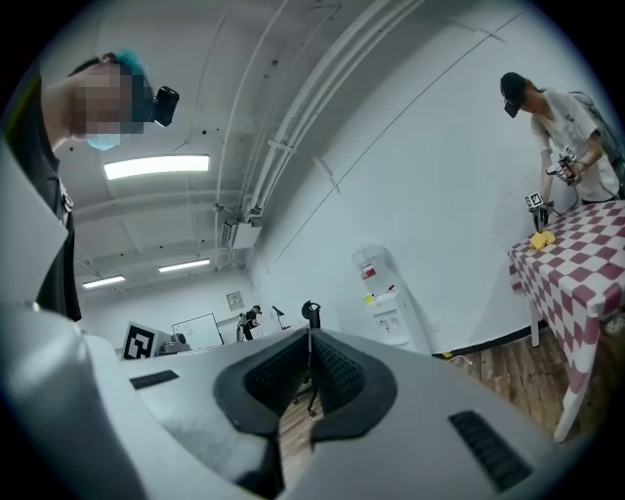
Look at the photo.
Is the spot at <422, 279> at less than 2.2 ft from the camera? Reply YES or NO.
NO

Depth of the spot at <386, 229> from the viewer in feet? Just the number.
4.3

Please determine how far apart the spot at <432, 259> and the spot at <406, 343> are. In feet, please. Just the number.
2.4

How much is the distance from the spot at <422, 279> to the spot at <347, 163> in feet? Just the number.
4.6

which is deeper the spot at <268, 292> or the spot at <201, 167>
spot at <268, 292>

